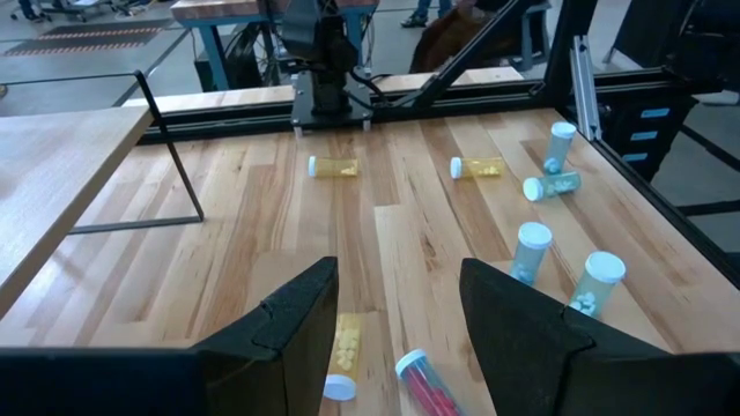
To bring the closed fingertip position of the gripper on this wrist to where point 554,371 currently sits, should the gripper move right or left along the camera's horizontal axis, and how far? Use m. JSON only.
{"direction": "right", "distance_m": 0.021}

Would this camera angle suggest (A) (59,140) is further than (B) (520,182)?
No

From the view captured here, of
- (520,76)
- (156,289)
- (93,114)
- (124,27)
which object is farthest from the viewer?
(124,27)

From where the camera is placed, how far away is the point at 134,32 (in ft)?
12.06

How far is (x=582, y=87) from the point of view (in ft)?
1.73

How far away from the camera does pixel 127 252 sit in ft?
1.33

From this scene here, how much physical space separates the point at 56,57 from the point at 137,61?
2.780 feet

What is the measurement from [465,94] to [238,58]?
1.55 meters

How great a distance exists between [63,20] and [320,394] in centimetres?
577.9

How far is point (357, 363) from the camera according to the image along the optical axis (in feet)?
0.98

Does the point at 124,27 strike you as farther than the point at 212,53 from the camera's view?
Yes

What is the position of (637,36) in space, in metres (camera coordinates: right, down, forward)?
(1.769, -1.165, 2.469)

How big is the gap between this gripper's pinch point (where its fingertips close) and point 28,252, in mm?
224

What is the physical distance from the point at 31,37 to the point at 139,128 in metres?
4.95

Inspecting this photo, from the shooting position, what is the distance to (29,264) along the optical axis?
0.21 meters

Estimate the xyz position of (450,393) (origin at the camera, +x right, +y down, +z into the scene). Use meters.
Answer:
(0.055, 0.130, 0.265)

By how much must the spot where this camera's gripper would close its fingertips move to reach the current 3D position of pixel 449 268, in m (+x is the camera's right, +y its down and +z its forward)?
(0.065, 0.037, 0.257)

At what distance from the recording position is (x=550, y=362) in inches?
2.54

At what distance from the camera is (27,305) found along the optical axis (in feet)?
1.17

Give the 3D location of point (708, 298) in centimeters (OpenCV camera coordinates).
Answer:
(29.4, 7.7, 32.4)

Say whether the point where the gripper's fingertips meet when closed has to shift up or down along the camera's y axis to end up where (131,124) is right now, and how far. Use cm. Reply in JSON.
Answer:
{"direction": "up", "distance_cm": 9.4}

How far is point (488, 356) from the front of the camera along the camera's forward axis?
0.09 meters

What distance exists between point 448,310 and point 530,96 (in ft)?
1.34

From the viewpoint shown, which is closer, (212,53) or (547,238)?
(547,238)

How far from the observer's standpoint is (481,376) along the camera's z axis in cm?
28.6

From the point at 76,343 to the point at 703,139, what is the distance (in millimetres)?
2631

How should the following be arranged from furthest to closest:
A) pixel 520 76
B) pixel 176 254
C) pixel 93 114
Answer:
pixel 520 76
pixel 176 254
pixel 93 114
